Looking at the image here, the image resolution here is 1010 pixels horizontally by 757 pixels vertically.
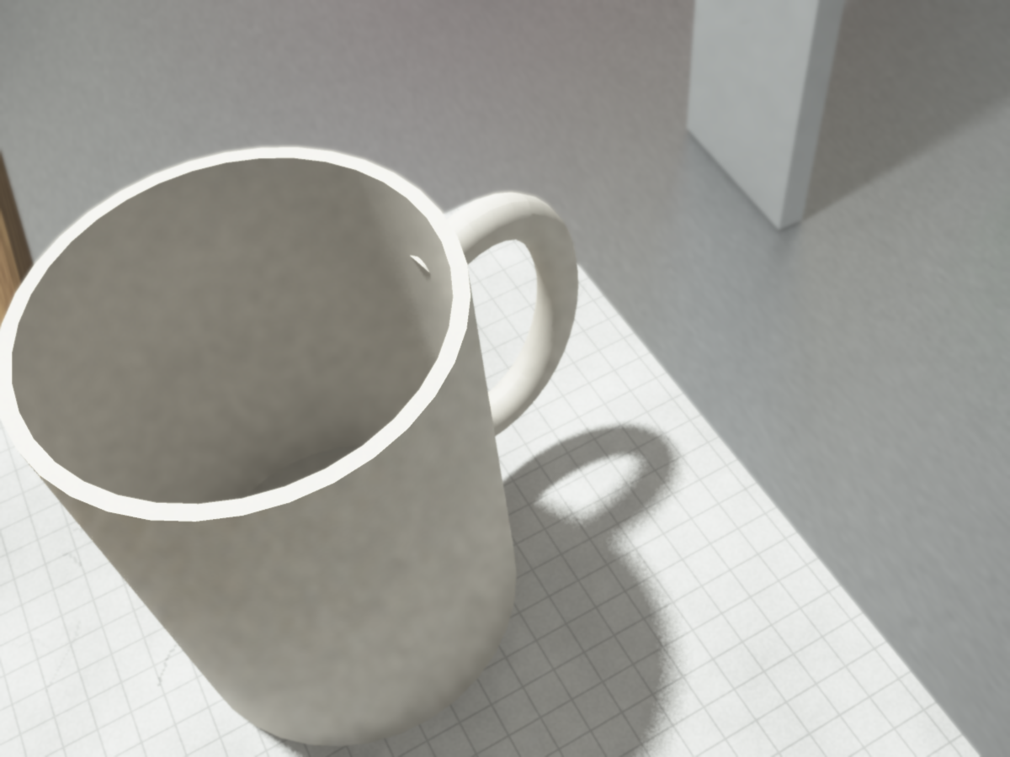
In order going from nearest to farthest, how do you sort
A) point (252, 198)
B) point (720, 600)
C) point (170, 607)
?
point (170, 607) < point (252, 198) < point (720, 600)

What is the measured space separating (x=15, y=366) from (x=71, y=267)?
26mm

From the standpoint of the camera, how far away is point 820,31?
4.305ft

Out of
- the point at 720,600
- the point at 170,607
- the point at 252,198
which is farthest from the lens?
the point at 720,600

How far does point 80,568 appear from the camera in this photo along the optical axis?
0.286 meters

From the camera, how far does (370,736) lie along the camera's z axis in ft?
0.818

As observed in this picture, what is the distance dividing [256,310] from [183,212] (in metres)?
0.035

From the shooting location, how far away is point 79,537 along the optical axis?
0.291 meters

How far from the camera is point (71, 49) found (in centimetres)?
198.8

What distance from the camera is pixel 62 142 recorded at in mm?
1835

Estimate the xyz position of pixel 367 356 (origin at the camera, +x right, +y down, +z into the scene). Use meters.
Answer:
(-0.033, -0.005, 0.262)

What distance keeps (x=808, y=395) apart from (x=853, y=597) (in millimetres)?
283

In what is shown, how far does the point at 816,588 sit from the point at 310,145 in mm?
1621

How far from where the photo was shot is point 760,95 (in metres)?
1.478

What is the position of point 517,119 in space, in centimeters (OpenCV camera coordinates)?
(2.0, -42.2, 177.6)

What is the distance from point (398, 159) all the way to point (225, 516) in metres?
1.625

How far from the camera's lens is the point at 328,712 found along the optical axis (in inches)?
9.23

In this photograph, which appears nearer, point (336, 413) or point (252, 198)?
point (252, 198)

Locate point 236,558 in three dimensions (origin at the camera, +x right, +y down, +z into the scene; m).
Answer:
(-0.043, 0.029, 0.176)

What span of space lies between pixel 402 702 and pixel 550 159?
153.4cm

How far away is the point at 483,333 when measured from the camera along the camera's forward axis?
321 millimetres

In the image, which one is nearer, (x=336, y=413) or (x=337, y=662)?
(x=337, y=662)

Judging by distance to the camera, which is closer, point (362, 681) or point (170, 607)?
point (170, 607)
